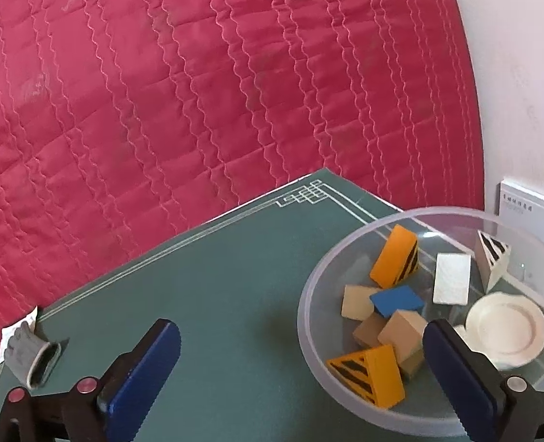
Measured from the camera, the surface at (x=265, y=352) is 24cm away.
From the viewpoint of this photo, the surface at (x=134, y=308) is 36cm away.
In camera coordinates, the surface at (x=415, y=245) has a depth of 24cm.
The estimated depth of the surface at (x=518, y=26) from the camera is 39cm.
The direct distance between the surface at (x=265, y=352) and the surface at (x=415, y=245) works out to 16cm.
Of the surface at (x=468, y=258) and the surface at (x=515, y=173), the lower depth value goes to the surface at (x=468, y=258).
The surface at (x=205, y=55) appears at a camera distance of 42cm.
